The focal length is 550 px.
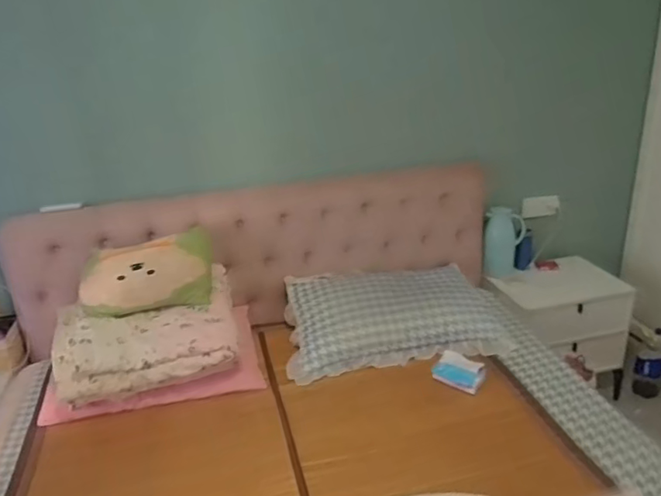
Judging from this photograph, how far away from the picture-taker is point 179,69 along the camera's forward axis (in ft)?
7.454

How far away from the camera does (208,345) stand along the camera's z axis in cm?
173.2

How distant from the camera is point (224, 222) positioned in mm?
2103

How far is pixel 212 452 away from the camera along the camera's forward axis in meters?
1.602

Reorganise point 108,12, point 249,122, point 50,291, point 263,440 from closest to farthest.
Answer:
point 263,440 < point 50,291 < point 108,12 < point 249,122

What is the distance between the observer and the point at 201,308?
1.814m

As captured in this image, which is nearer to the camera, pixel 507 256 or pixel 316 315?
pixel 316 315

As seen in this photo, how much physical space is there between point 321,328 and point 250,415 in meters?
0.426

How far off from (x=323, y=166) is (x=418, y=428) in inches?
50.79

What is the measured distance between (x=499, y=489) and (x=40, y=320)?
1.590 meters

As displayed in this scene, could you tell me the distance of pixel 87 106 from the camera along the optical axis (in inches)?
89.69

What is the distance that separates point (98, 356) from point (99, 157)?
105.0 centimetres

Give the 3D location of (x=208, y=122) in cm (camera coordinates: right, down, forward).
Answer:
(-53.6, -55.1, 240.8)

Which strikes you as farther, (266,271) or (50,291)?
(266,271)

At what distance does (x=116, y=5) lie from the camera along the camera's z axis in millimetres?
2140

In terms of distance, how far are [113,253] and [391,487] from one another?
1110 mm

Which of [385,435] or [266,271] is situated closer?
[385,435]

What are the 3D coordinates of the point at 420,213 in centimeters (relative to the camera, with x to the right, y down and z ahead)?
(37.6, -14.4, 229.9)

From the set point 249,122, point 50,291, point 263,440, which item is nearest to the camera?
point 263,440

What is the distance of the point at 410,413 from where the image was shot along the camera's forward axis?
1720 millimetres

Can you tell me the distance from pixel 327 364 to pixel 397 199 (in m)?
0.758

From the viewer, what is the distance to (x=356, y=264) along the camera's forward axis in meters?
2.266

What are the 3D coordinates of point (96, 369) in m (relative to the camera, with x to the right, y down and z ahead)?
(-0.684, 0.355, 1.609)
